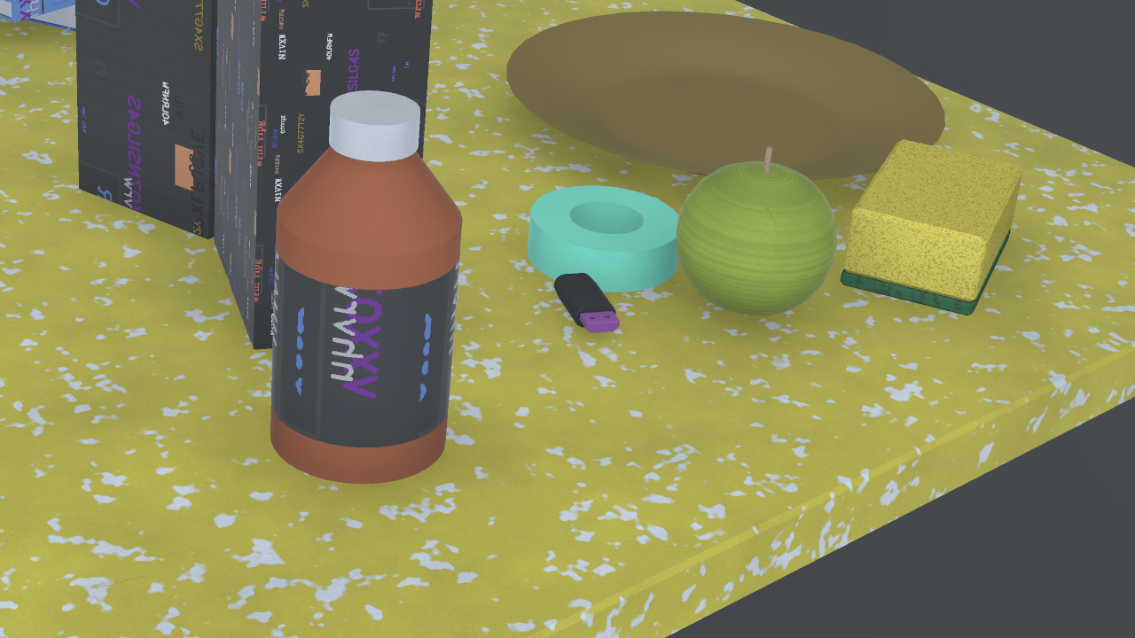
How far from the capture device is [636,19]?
1.128 metres

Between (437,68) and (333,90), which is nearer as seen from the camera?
(333,90)

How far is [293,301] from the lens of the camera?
2.335 ft

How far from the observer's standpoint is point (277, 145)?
2.536ft

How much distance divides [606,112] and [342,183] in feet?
1.197

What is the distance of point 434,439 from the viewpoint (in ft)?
2.446

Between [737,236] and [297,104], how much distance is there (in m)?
0.187

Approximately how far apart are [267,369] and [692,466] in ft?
0.549

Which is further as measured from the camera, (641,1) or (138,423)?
(641,1)

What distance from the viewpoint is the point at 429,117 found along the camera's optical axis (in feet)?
3.379

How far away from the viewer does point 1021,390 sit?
839 mm

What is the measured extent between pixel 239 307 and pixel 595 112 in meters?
0.272

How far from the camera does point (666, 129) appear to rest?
103.3 centimetres

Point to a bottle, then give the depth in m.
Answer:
(364, 301), 0.701 m

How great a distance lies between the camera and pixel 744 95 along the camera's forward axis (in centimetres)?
108.3

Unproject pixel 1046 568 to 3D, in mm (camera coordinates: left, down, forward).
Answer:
(-338, 176, 1481)

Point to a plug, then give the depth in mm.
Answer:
[586, 302], 851 mm

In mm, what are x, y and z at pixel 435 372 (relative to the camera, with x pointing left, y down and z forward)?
(46, 19, 730)

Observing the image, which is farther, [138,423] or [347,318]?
[138,423]
